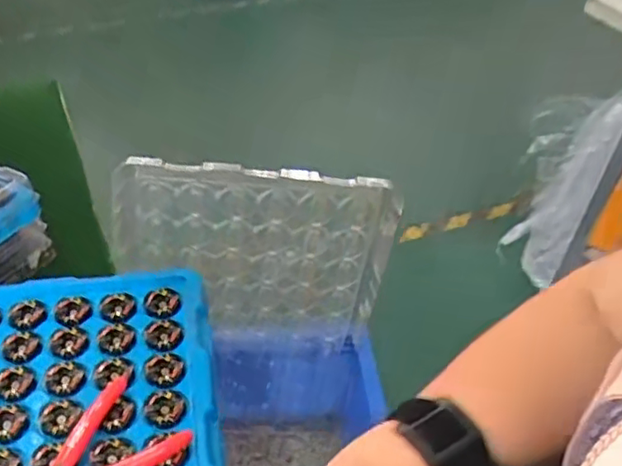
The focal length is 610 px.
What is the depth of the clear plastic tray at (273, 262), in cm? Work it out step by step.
Endpoints: (109, 238), (387, 262)
Physical size ≈ 29.4 cm
Apparent size = √((387 - 109)² + (262 - 238)²) = 279 px
Depth = focal length × physical size / apparent size = 610 × 29.4 / 279 = 64.3 cm
